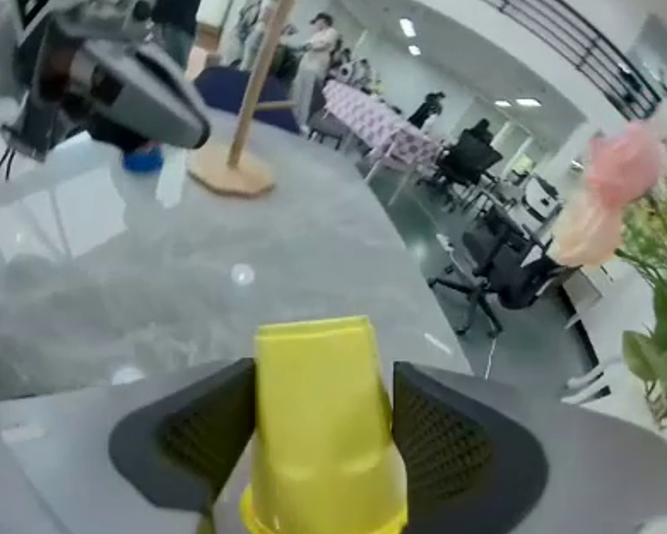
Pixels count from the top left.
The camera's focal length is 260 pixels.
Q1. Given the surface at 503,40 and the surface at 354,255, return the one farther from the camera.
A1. The surface at 503,40.

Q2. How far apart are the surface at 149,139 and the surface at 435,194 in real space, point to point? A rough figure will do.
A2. 13 ft.

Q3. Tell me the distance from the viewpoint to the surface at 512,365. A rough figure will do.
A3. 5 ft.

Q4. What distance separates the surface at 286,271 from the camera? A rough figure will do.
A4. 1 ft.

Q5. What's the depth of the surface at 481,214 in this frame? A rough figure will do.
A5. 13 ft.

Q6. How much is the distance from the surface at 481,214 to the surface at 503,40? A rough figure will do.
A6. 9 ft.

